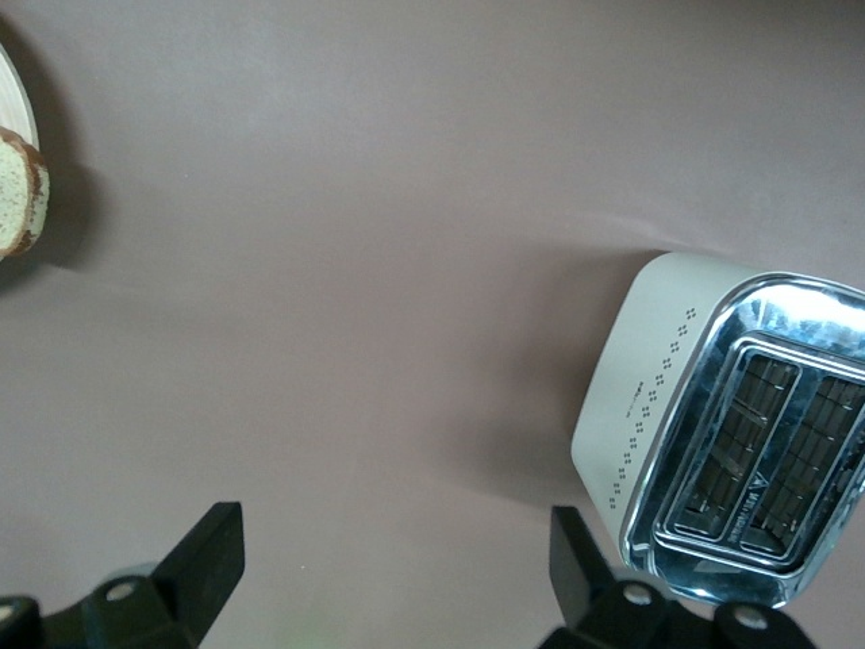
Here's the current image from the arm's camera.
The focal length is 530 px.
Q1. In order to align with the toaster, should the arm translate left or right?
A1. Right

Q2. How deep is the toaster relative to the fingertips, in the gripper's pointing direction in centimetres?
A2. 20.9 centimetres

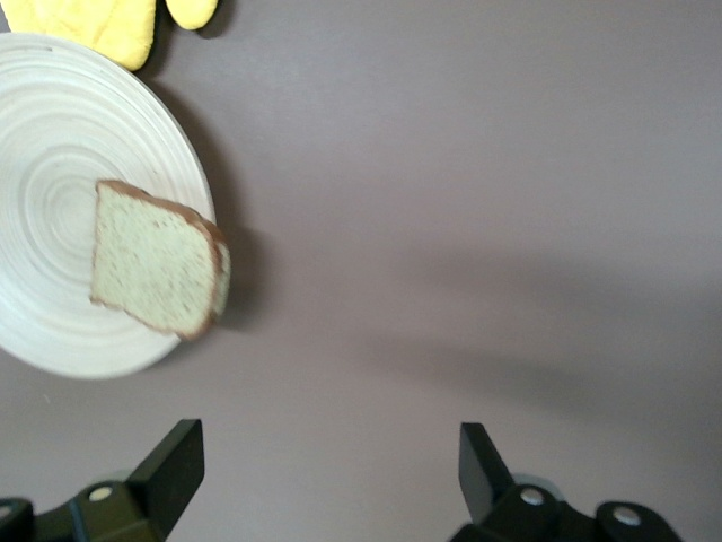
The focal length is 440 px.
Q3. In order to align with the brown crust seen at (209, 230), should the arm translate left or right?
A3. Left

Q4. How deep is the brown crust seen at (209, 230) relative to the fingertips, in the gripper's pointing direction in centimetres?
A4. 18.9 centimetres

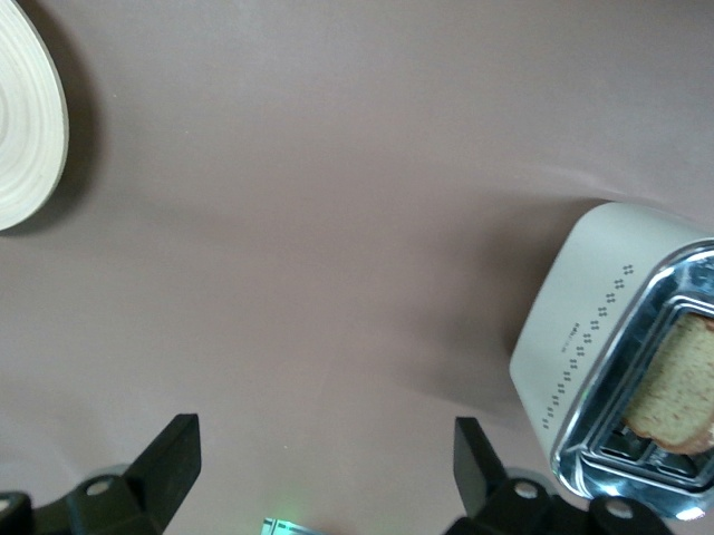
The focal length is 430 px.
Q5. In order to align with the toaster, should the arm translate left or right?
A5. Right

Q6. How deep is the toaster relative to the fingertips, in the gripper's pointing direction in centimetres?
A6. 18.3 centimetres

